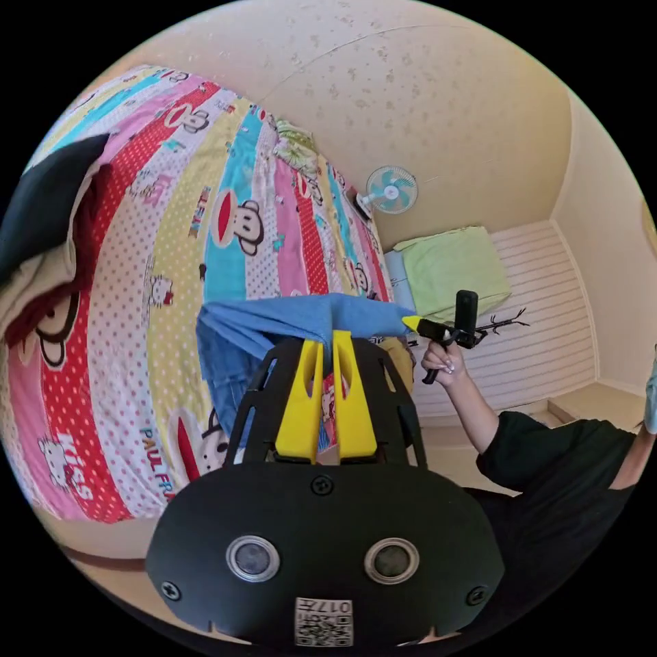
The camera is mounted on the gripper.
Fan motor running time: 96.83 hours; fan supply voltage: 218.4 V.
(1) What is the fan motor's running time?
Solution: 96.83 hours
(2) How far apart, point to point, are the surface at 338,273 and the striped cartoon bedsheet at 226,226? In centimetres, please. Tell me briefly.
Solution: Roughly 48.9 cm.
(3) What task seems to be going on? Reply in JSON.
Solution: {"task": "handling or folding a blue garment with hand-held grippers"}
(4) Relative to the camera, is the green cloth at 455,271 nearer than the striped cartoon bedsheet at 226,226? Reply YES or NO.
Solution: NO
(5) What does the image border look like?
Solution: The picture is a round fisheye view with black corners.
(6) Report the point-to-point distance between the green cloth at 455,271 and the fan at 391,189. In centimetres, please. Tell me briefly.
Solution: Approximately 124.6 cm.
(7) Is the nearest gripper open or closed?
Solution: Slightly open
